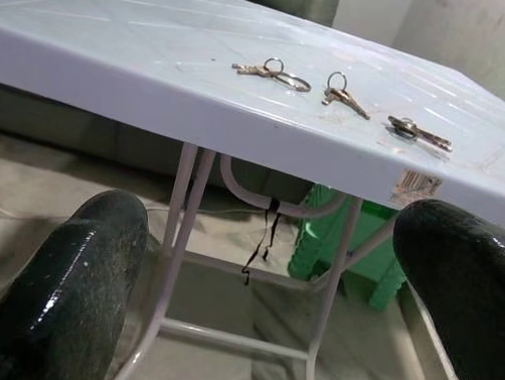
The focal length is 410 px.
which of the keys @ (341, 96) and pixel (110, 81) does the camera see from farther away keys @ (341, 96)
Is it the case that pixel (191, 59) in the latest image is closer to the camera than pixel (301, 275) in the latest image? Yes.
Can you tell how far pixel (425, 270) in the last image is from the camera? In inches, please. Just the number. 3.6
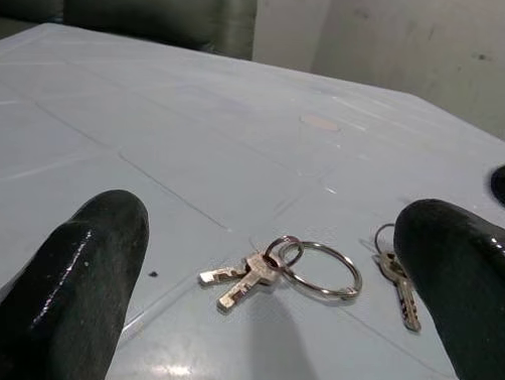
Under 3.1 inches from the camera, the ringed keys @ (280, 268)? No.
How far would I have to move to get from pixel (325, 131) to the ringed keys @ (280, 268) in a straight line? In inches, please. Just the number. 11.4
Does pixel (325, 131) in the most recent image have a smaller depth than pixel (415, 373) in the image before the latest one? Yes.
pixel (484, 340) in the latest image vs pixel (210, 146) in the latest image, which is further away pixel (210, 146) in the latest image
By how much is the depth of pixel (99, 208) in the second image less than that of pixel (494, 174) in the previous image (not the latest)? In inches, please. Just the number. 10.9
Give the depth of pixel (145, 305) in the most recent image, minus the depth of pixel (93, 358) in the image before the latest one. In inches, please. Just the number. 3.2
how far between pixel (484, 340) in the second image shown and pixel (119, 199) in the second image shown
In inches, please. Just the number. 3.1
